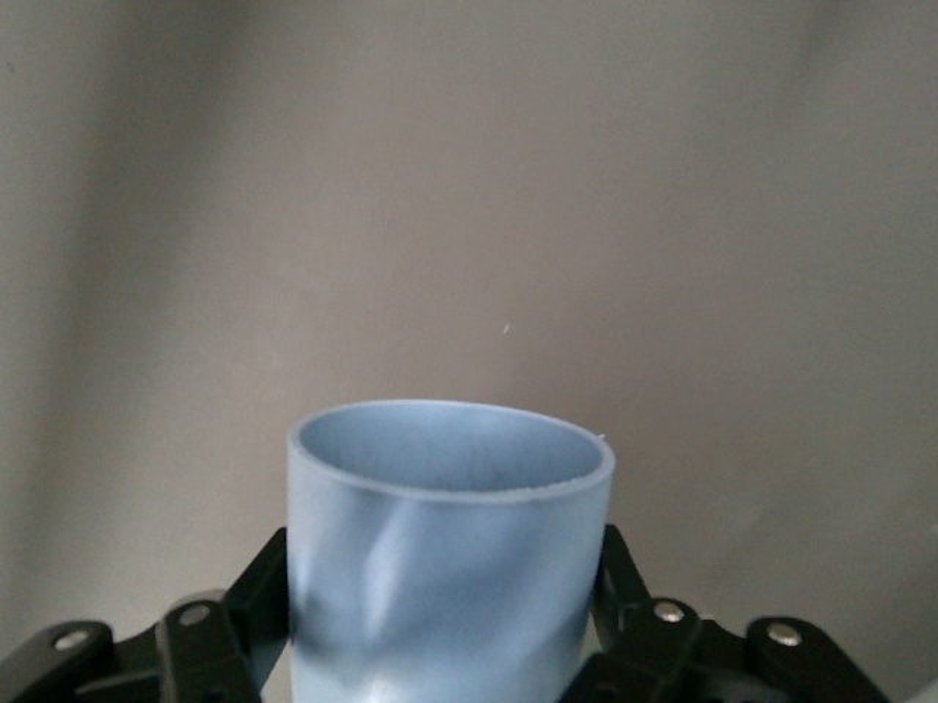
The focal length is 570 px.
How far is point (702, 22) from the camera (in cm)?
41.9
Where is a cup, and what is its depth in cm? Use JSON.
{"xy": [444, 519], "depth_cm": 11.5}
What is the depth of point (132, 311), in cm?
54.4
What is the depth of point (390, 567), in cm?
11.8
